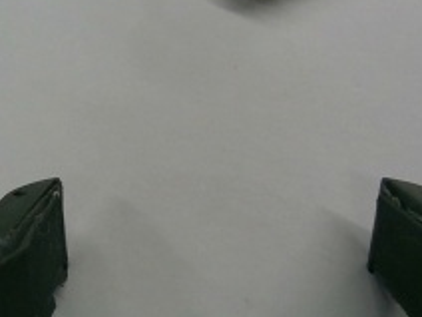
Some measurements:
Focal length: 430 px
The picture puts pixel (x=197, y=74) at a depth of 13.8 cm.
The distance from the camera to pixel (x=138, y=5) is 15.3 cm.
Weighing pixel (x=201, y=276) against pixel (x=388, y=46) for camera distance, the nearer is pixel (x=201, y=276).
From the viewpoint of this photo, pixel (x=391, y=216) is 8.6 cm away.
Pixel (x=84, y=80) is at a depth of 13.5 cm.
From the viewpoint of this photo, pixel (x=349, y=270) is 11.0 cm away.
As the crow flies, pixel (x=138, y=5) to pixel (x=391, y=216) is 11.1 cm.
